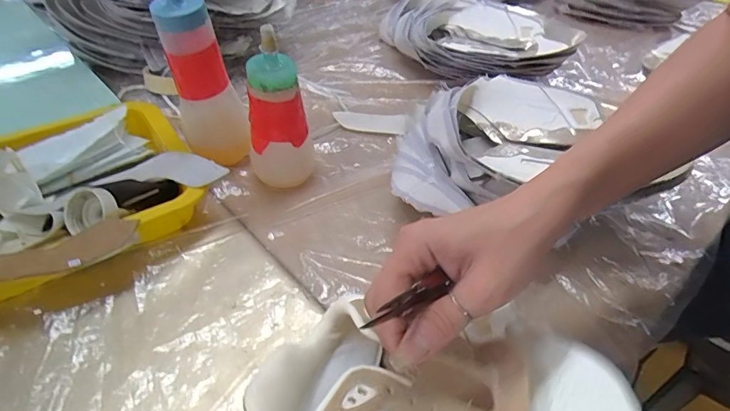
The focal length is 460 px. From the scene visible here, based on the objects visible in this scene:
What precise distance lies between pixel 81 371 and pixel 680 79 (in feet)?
1.46

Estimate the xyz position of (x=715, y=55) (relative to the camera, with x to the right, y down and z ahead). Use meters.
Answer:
(0.225, -0.097, 0.293)

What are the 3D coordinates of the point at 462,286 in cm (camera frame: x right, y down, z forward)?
(5.2, 4.4, 24.4)

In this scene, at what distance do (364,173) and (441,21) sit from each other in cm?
33.5

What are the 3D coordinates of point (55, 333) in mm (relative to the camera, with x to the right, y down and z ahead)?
(-224, 93, 331)

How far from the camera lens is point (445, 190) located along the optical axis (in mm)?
398

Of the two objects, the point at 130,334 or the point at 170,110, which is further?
the point at 170,110

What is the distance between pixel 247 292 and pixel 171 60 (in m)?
0.22

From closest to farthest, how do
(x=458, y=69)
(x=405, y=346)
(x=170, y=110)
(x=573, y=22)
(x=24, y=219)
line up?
(x=405, y=346) < (x=24, y=219) < (x=170, y=110) < (x=458, y=69) < (x=573, y=22)

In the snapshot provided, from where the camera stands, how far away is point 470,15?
698mm

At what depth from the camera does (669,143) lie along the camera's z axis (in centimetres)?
28.4

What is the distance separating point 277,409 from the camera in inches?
10.38

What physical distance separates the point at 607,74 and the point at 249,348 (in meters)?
0.64

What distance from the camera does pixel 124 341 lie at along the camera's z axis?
1.102 feet

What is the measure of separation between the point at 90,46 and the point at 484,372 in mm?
641

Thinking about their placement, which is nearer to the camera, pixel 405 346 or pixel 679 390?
pixel 405 346

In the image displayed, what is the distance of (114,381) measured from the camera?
0.32m

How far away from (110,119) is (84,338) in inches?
9.58

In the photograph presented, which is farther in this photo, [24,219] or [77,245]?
[24,219]

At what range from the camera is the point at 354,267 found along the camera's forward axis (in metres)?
0.40

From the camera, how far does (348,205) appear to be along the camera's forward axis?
17.98 inches

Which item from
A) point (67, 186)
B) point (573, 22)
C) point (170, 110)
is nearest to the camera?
point (67, 186)

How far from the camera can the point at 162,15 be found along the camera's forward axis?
37.9cm
